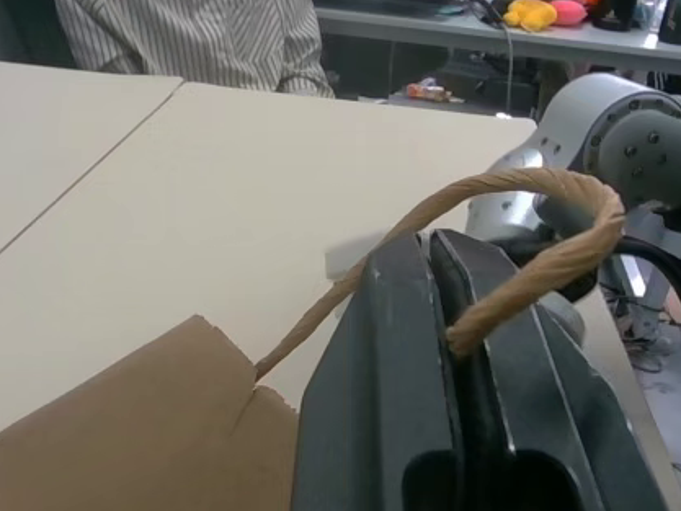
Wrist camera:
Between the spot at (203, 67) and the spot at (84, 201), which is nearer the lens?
The spot at (84, 201).
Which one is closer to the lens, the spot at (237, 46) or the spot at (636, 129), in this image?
The spot at (636, 129).
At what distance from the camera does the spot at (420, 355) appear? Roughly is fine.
6 cm.
